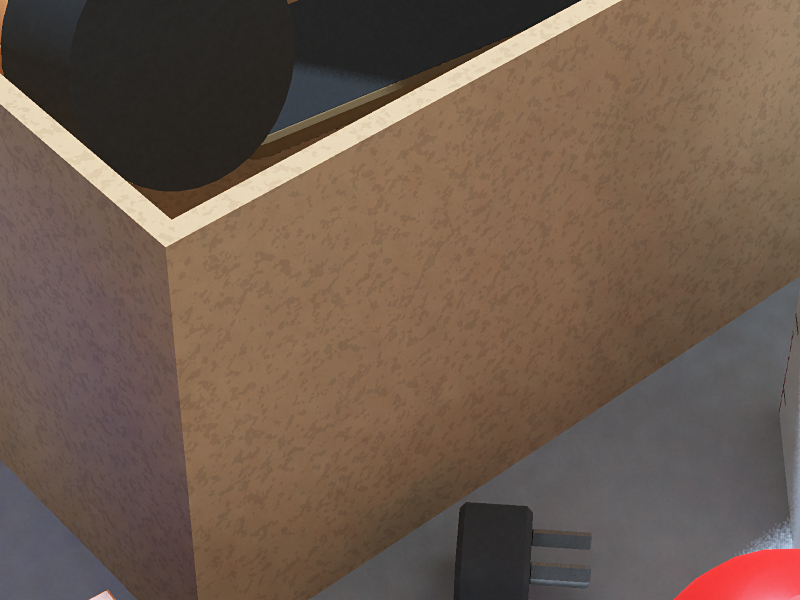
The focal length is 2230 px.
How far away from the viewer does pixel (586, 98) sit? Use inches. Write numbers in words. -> Twenty-five inches.
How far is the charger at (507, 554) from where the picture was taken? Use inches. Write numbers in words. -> Twenty-six inches.
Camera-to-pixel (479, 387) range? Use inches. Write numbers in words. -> Twenty-seven inches.
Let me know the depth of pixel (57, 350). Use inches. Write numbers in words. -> Twenty-five inches.
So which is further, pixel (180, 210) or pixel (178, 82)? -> Pixel (180, 210).
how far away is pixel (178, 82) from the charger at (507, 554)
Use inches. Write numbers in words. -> Seven inches.
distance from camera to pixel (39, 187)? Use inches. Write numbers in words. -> Twenty-three inches.
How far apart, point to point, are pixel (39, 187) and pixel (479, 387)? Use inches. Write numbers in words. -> Six inches.
